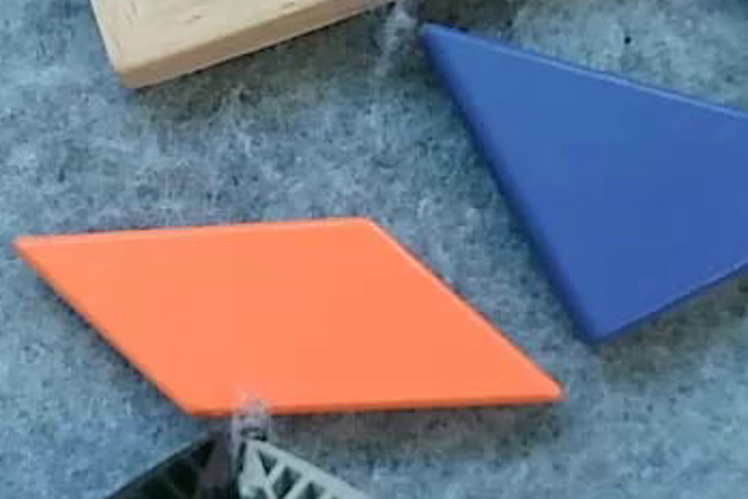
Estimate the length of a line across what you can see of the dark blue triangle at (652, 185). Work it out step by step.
Physical span ≈ 3.2 cm
Opposite edges: (611, 336), (678, 95)
Span in pixels = sqrt((678 - 611)^2 + (336 - 95)^2) = 250 px
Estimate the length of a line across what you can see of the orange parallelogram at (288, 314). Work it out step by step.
Physical span ≈ 2.5 cm
Opposite edges: (285, 222), (292, 413)
Span in pixels = sqrt((292 - 285)^2 + (413 - 222)^2) = 191 px
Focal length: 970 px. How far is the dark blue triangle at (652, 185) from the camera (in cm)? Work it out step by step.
Depth = focal length * physical span / span in pixels = 970 * 3.2 / 250 = 12.4 cm
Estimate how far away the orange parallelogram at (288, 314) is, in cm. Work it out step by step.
Depth = focal length * physical span / span in pixels = 970 * 2.5 / 191 = 12.7 cm
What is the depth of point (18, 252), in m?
0.139
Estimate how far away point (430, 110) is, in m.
0.135
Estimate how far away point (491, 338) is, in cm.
12.3
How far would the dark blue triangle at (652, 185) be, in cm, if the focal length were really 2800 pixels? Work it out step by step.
Depth = focal length * physical span / span in pixels = 2800 * 3.2 / 250 = 35.8 cm
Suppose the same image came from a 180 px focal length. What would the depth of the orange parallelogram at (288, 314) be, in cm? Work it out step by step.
Depth = focal length * physical span / span in pixels = 180 * 2.5 / 191 = 2.4 cm
